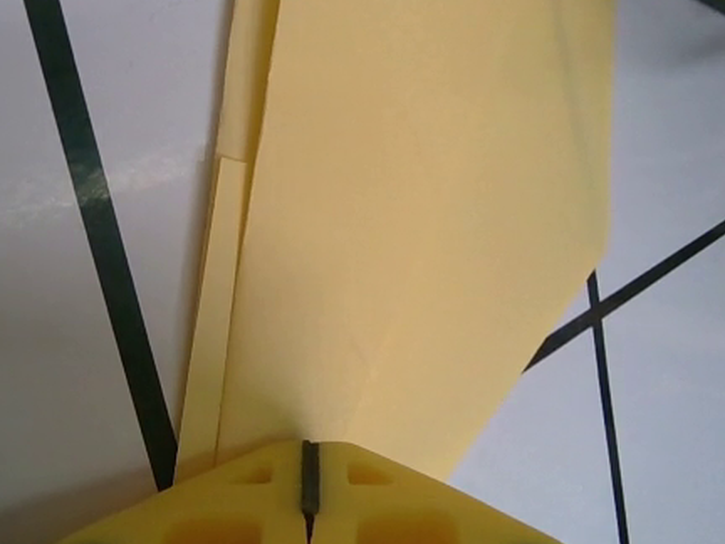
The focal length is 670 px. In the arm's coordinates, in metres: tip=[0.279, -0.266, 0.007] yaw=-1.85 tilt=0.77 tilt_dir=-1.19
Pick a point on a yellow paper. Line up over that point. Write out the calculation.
Yellow paper: pixel (427, 214)
Spot straight below the gripper: (294, 468)
Offset right in the picture ~ 0.026 m
Offset up in the picture ~ 0.038 m
Picture right, in the arm's axes = (cos(yaw), sin(yaw)) = (cos(-1.85), sin(-1.85)) = (-0.276, -0.961)
Picture up, in the arm's axes = (-sin(yaw), cos(yaw)) = (0.961, -0.276)
Move = offset right * picture right + offset up * picture up = 0.026 * (-0.276, -0.961) + 0.038 * (0.961, -0.276) = (0.029, -0.035) m
Target = tip + move = (0.279, -0.266) + (0.029, -0.035) = (0.308, -0.301) m
Length of the move = sqrt(0.029**2 + (-0.035)**2) = 0.045 m
Lined up before the move (within 0.02 m)? 0.045 >= 0.02, so no
